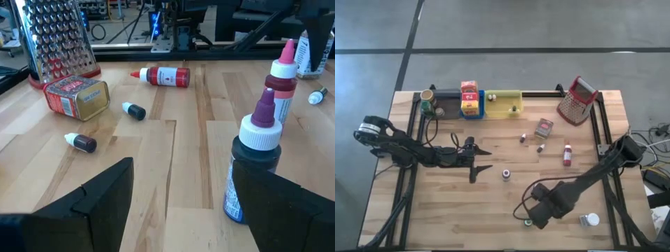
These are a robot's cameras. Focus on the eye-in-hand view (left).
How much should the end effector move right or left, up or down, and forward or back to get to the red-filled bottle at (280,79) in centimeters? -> Right 12.3 cm, then up 2.0 cm, then forward 16.4 cm.
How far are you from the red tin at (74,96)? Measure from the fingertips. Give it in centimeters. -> ~26.8 cm.
